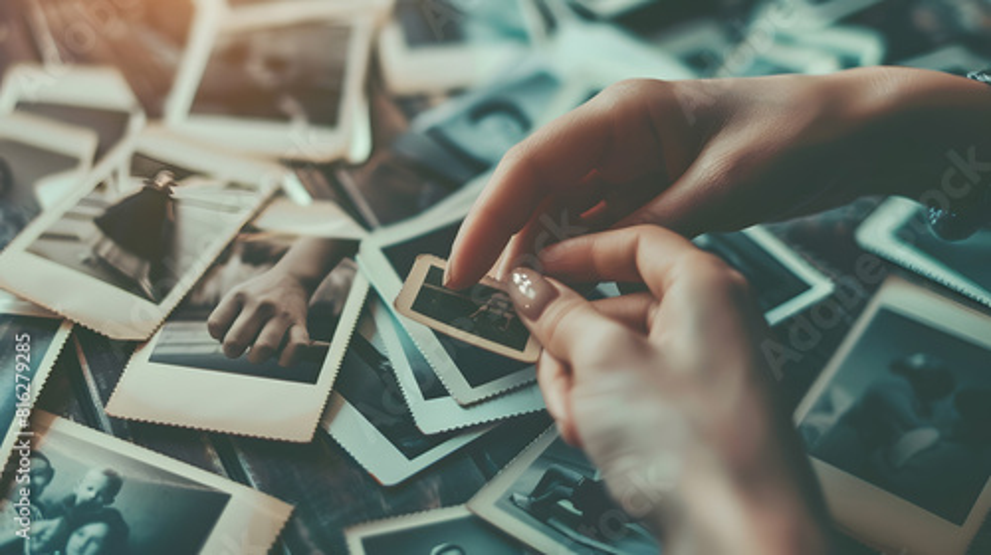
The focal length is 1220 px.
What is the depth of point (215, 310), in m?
0.419
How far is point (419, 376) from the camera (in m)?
0.421
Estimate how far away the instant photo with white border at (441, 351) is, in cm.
44.1
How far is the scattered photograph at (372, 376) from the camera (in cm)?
41.8
